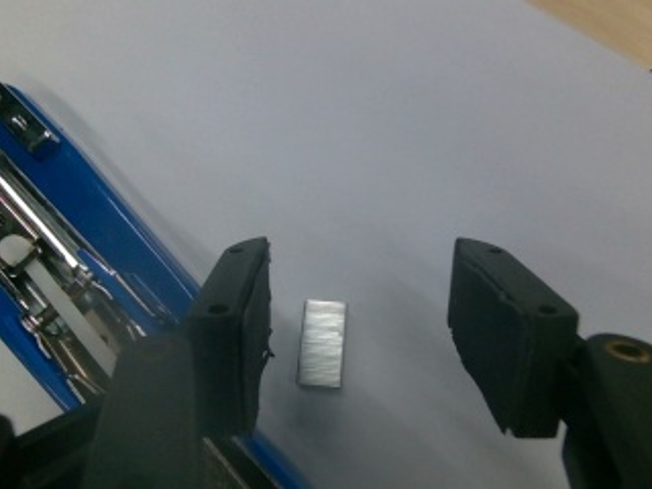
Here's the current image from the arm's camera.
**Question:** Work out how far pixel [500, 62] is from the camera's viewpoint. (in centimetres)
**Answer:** 16.3

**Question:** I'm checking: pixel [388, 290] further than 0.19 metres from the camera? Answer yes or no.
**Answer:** No

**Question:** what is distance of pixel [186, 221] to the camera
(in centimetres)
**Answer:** 14.9

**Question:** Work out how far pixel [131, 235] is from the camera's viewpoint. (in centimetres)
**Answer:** 13.8

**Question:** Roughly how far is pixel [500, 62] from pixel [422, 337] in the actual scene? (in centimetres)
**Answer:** 10.6

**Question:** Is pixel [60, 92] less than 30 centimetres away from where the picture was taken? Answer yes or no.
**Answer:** Yes

